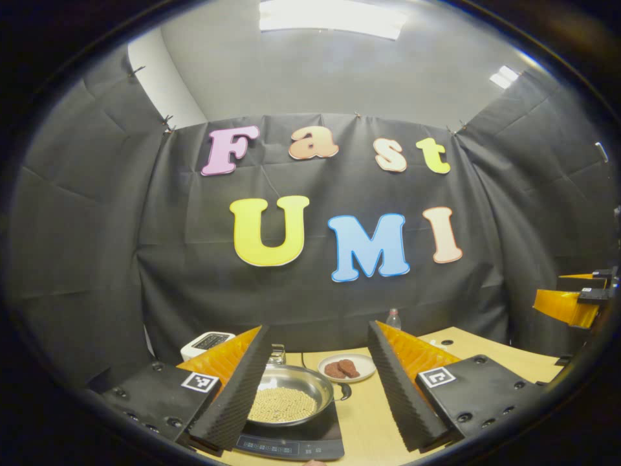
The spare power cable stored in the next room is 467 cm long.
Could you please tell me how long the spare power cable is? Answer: The spare power cable is 467 cm long.
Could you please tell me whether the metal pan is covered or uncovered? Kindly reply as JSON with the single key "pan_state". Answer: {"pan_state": "uncovered"}
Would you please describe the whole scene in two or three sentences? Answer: A wide-angle view shows a light wooden table with a metal pan of small pale beans or grains on a dark cooktop, next to a white plate holding brown pieces of food. Behind the table hangs a black cloth with large colourful letters spelling "Fast UMI". The orange and black jaws of a gripper reach in from either side at the bottom.
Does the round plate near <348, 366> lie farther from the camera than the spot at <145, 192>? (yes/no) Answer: no
